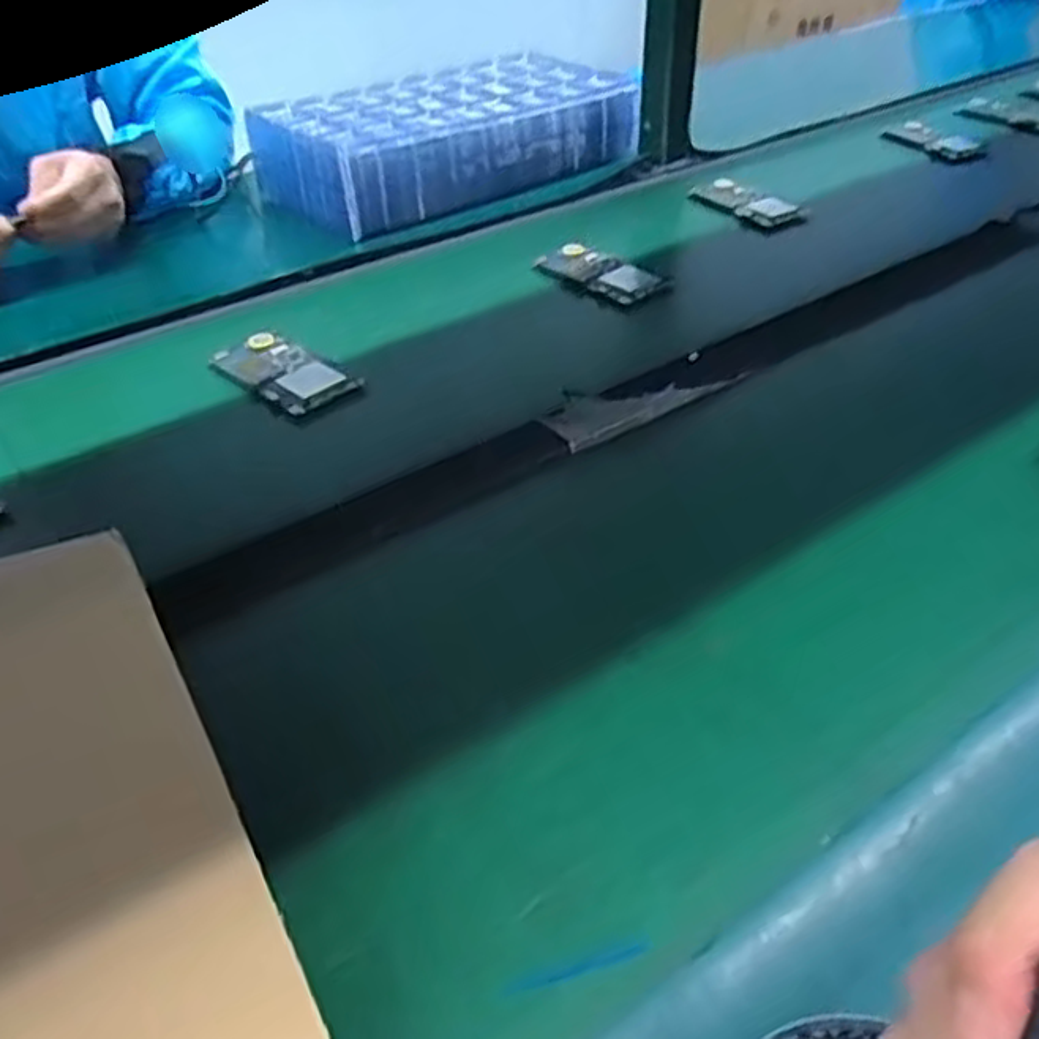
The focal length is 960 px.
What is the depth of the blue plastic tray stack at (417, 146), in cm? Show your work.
Edges: (257, 181), (640, 101)
Real size ~ 43.1 cm
Size in pixels = sqrt((640 - 257)**2 + (181 - 101)**2) = 391 px
Depth = focal length * real size / size in pixels = 960 * 43.1 / 391 = 105.8 cm
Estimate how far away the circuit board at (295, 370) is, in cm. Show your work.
Edges: (210, 361), (362, 387)
Real size ~ 11.7 cm
Size in pixels = sqrt((362 - 210)**2 + (387 - 361)**2) = 154 px
Depth = focal length * real size / size in pixels = 960 * 11.7 / 154 = 72.9 cm
